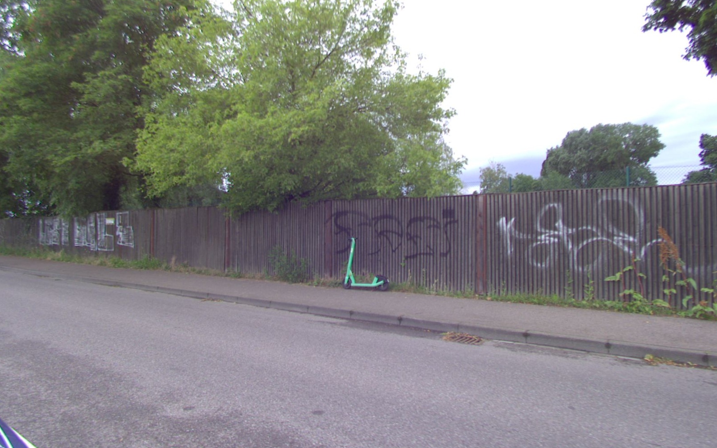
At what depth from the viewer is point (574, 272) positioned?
8180 millimetres

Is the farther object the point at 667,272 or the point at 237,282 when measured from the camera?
the point at 237,282

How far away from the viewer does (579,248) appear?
811cm

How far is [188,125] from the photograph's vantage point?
11.4 m

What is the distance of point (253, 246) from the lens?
13.0m

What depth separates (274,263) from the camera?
12.0 meters

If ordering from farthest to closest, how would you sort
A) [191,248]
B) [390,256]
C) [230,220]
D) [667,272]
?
[191,248] > [230,220] > [390,256] > [667,272]

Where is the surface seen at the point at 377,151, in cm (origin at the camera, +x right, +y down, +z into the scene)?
(46, -175, 1104)

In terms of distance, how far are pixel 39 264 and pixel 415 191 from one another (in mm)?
17564

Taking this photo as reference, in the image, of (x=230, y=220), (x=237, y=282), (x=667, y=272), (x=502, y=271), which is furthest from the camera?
(x=230, y=220)

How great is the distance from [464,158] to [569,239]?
3.07m

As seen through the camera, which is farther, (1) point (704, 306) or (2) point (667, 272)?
(2) point (667, 272)

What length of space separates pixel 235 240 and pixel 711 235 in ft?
36.8

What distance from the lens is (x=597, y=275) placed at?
797 centimetres

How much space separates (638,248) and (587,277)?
0.95m

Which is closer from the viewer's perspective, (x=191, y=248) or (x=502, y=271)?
(x=502, y=271)

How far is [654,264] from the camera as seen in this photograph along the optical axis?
24.4 ft

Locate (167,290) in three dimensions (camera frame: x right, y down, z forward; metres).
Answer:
(-4.66, 1.58, 11.00)

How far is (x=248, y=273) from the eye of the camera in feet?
42.7

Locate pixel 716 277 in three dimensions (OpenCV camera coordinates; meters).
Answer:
(5.60, 0.81, 7.04)

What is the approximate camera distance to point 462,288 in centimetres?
933

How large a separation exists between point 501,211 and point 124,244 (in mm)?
14165

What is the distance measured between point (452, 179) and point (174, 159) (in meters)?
6.42
